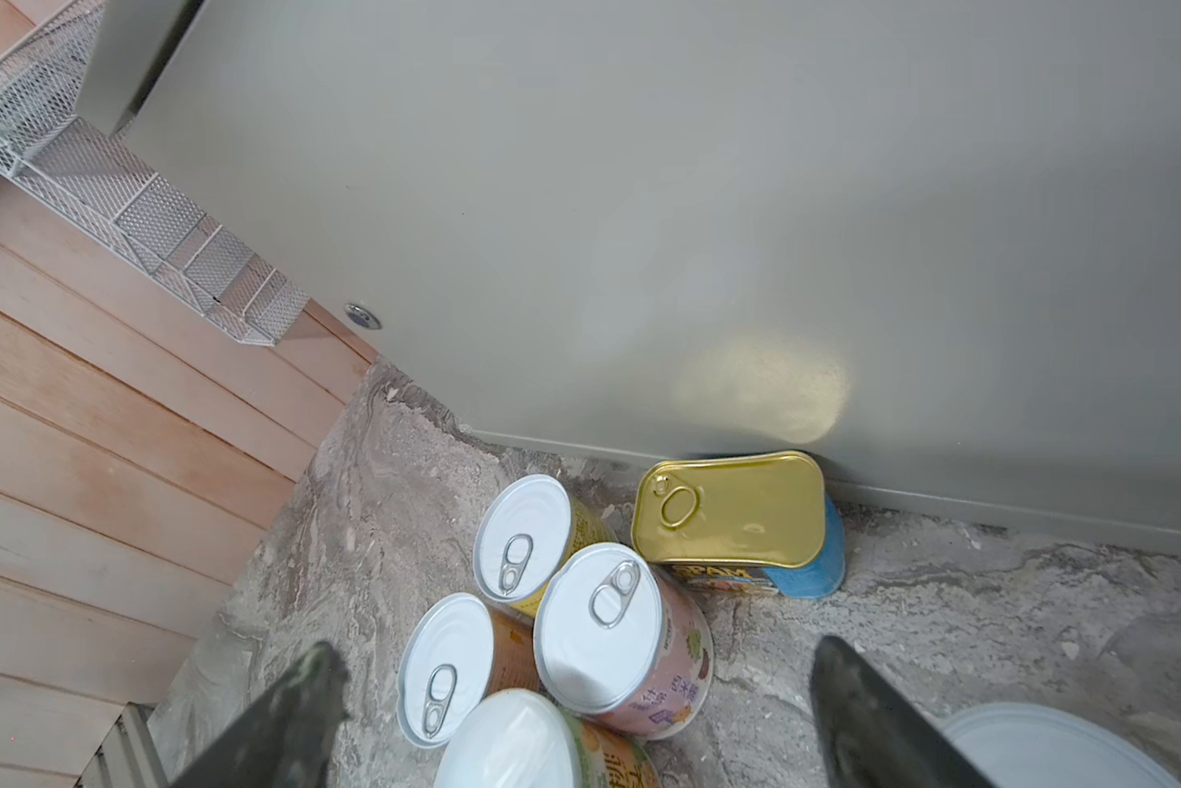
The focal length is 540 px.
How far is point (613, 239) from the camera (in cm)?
20.0
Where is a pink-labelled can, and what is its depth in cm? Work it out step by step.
Pixel: (621, 634)
Opposite edges: (542, 604), (711, 679)
Span in pixels = √((711 - 542)² + (679 - 604)²) = 185 px
True span ≈ 9.4 cm
Depth = focal length × true span / span in pixels = 540 × 9.4 / 185 = 27.4 cm
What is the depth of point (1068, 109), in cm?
11.0
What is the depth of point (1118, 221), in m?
0.12
